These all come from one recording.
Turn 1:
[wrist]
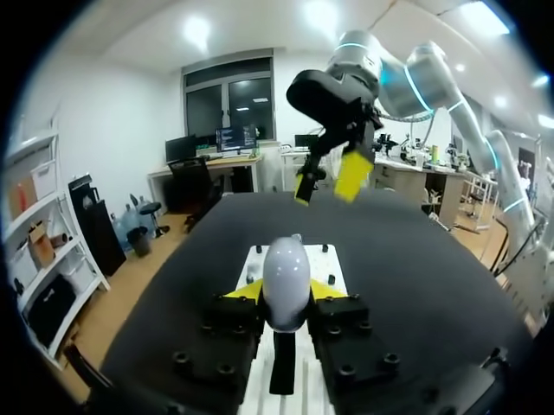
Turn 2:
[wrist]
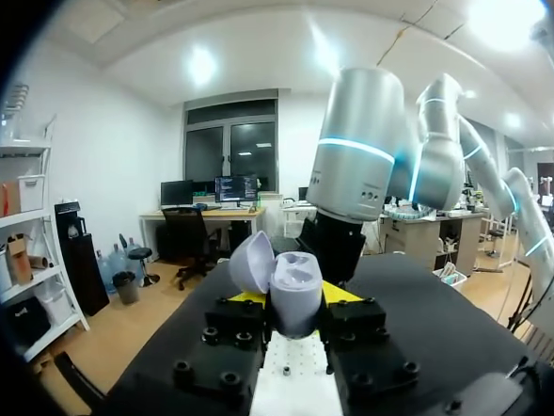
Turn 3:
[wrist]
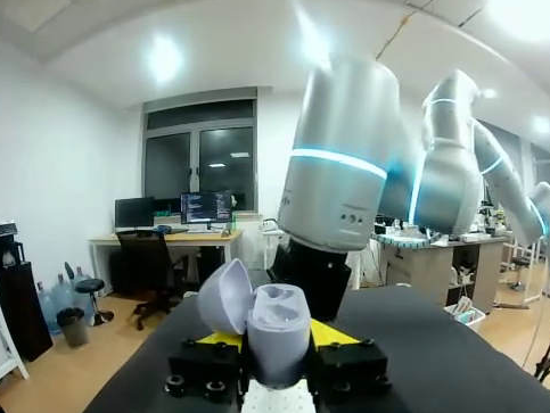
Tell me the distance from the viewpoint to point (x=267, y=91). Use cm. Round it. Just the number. 285
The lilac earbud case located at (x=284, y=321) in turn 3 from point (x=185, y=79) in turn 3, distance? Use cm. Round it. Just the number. 297
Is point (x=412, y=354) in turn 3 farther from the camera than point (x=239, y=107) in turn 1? No.
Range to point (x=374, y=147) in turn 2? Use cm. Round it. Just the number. 18
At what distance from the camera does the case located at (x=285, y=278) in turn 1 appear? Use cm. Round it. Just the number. 8
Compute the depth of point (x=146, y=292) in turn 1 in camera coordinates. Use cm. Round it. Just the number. 23
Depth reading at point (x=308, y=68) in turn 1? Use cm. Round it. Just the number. 215
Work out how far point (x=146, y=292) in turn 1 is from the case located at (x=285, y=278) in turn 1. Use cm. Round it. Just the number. 31
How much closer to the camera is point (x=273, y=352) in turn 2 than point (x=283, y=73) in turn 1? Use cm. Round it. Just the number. 196
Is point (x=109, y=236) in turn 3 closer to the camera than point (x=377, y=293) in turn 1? No.
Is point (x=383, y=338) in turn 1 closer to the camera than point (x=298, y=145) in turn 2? Yes.
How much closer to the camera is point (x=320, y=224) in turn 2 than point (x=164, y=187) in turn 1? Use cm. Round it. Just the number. 228
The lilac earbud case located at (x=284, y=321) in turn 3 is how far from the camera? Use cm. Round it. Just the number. 9
